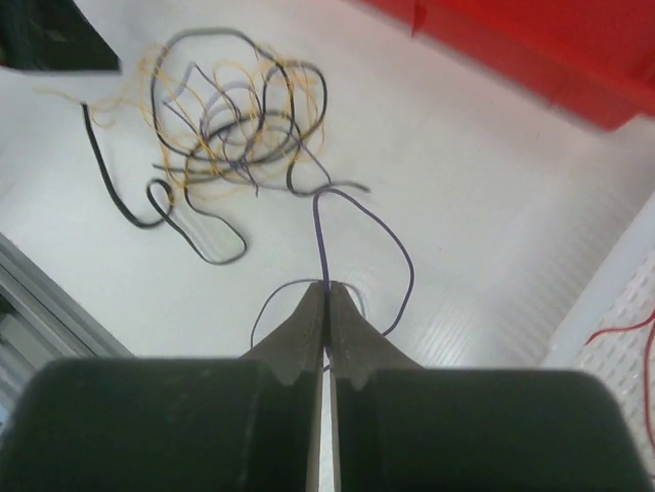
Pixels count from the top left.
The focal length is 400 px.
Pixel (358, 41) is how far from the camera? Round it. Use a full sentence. Pixel (358, 41) has a depth from the camera of 42 centimeters.
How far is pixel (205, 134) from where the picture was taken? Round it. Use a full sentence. Looking through the camera, pixel (205, 134) is about 42 centimeters away.
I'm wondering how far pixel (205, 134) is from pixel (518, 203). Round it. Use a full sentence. A string stretched from pixel (518, 203) to pixel (205, 134) would measure 32 centimeters.
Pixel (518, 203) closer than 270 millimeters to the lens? no
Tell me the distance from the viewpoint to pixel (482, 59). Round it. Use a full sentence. In camera coordinates, pixel (482, 59) has a depth of 38 centimeters.
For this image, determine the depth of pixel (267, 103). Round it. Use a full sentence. The camera is separated from pixel (267, 103) by 42 centimeters.
